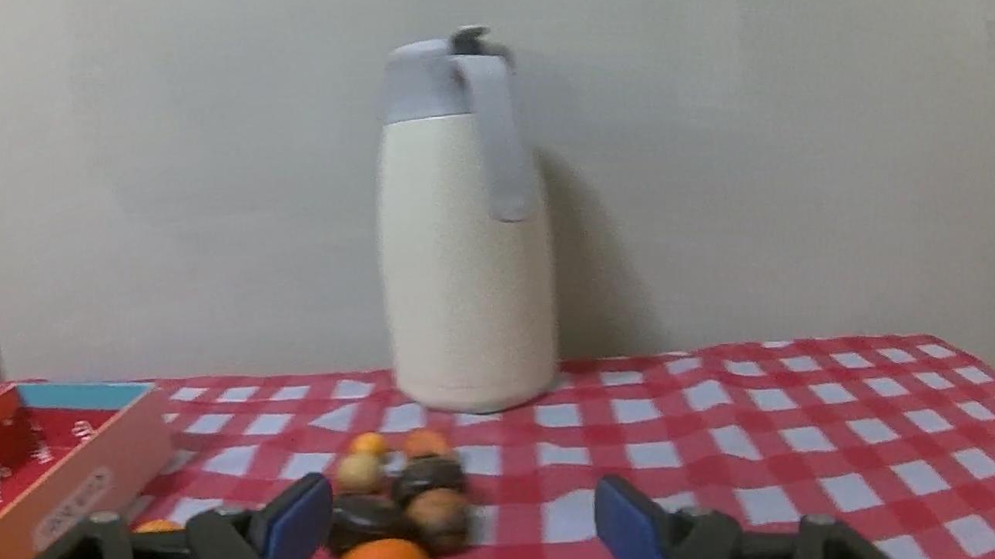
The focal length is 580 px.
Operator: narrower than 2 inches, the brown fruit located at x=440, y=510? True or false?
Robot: True
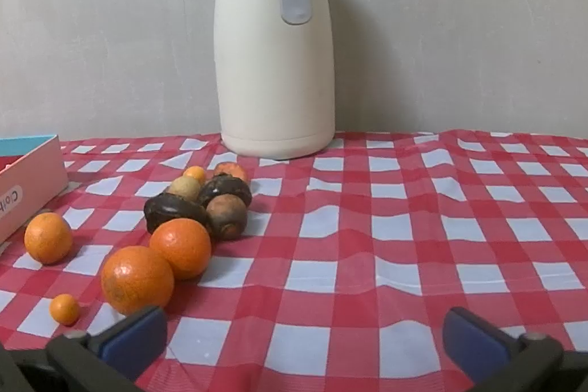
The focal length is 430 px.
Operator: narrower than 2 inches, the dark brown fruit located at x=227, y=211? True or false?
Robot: True
